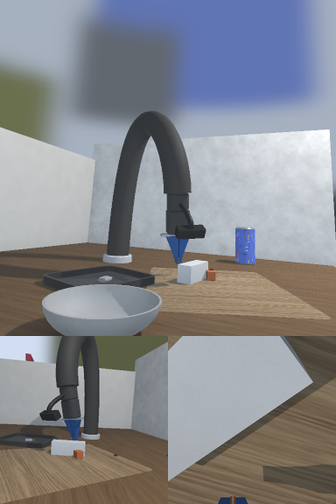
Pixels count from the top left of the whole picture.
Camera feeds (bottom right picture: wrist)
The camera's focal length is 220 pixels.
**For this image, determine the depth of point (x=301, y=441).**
Around 12.3 centimeters

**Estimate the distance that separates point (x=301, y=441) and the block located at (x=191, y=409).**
Around 7.3 centimeters

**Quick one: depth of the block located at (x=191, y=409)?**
Around 7.1 centimeters

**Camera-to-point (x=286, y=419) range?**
Around 11.7 centimeters

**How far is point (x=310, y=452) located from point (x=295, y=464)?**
Around 1.2 centimeters

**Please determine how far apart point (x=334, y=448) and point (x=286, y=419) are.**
Around 3.4 centimeters

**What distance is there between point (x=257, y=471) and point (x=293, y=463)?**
Around 2.3 centimeters

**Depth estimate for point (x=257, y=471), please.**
Around 13.6 centimeters

